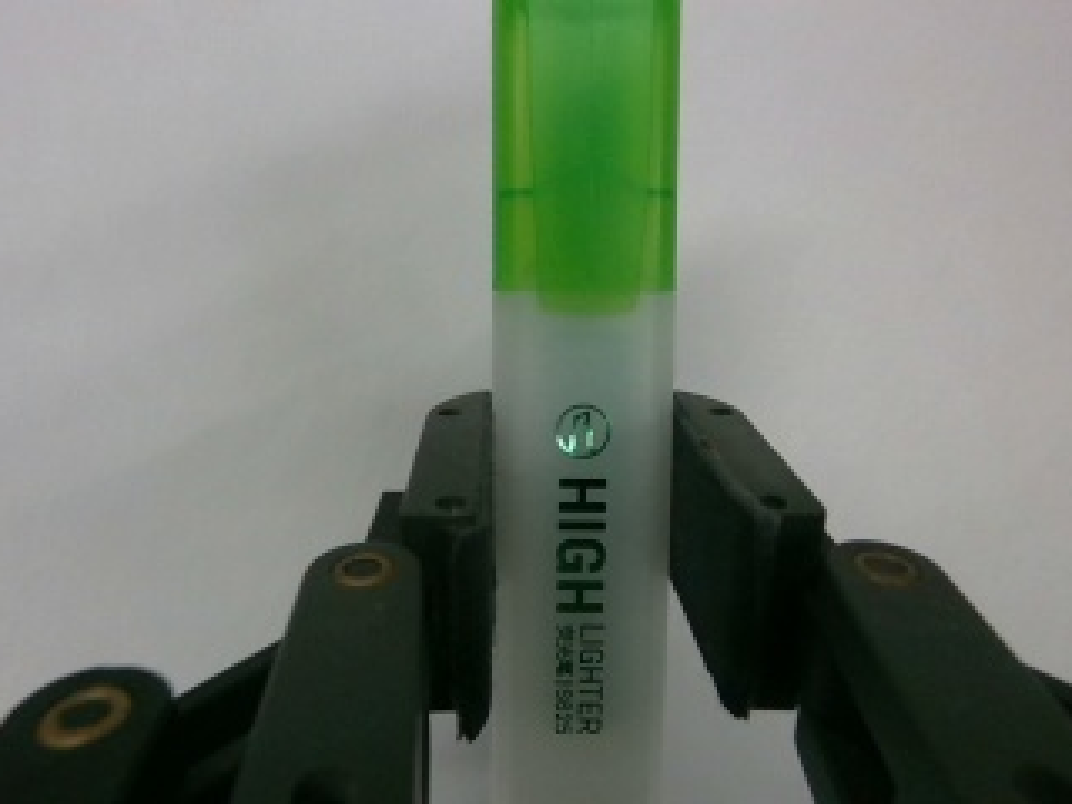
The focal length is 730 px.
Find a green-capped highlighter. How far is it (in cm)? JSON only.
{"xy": [584, 51], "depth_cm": 7.7}
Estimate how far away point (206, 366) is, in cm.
15.5
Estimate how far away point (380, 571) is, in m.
0.07
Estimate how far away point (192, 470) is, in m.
0.15
